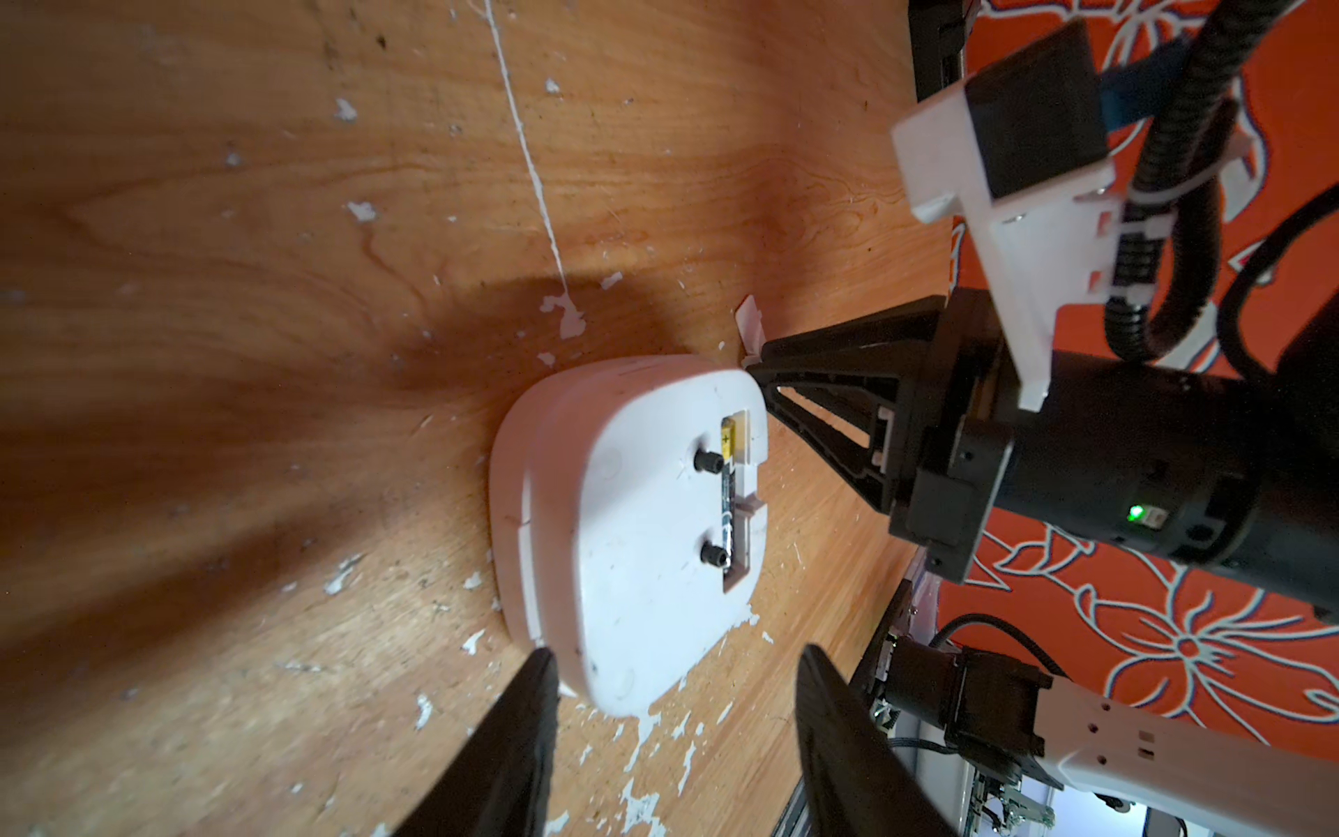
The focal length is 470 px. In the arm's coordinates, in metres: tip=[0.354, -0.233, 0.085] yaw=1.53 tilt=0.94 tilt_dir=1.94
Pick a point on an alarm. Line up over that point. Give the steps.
Alarm: at (630, 522)
Spot straight below the gripper: (589, 621)
Offset right in the image ≈ 0.013 m
Offset up in the image ≈ 0.020 m
Image right, in the arm's axes = (cos(yaw), sin(yaw)) = (cos(1.53), sin(1.53)) = (0.041, 0.999)
Image up, in the arm's axes = (-sin(yaw), cos(yaw)) = (-0.999, 0.041)
Move = offset right × image right + offset up × image up = 0.013 × (0.041, 0.999) + 0.020 × (-0.999, 0.041) = (-0.019, 0.014) m
Target = tip + move = (0.354, -0.233) + (-0.019, 0.014) = (0.335, -0.219) m
Distance to move = √((-0.019)² + 0.014²) = 0.024 m
Lined up already (within 0.02 m)? 0.024 ≥ 0.02, so no
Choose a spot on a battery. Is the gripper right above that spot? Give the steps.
Battery: at (728, 500)
Spot straight below the gripper: (589, 621)
Offset right in the image ≈ 0.060 m
Offset up in the image ≈ 0.012 m
Image right, in the arm's axes = (cos(yaw), sin(yaw)) = (cos(1.53), sin(1.53)) = (0.041, 0.999)
Image up, in the arm's axes = (-sin(yaw), cos(yaw)) = (-0.999, 0.041)
Move = offset right × image right + offset up × image up = 0.060 × (0.041, 0.999) + 0.012 × (-0.999, 0.041) = (-0.010, 0.060) m
Target = tip + move = (0.354, -0.233) + (-0.010, 0.060) = (0.344, -0.173) m
Distance to move = √((-0.010)² + 0.060²) = 0.061 m
Lined up (within 0.02 m)? 0.061 ≥ 0.02, so no
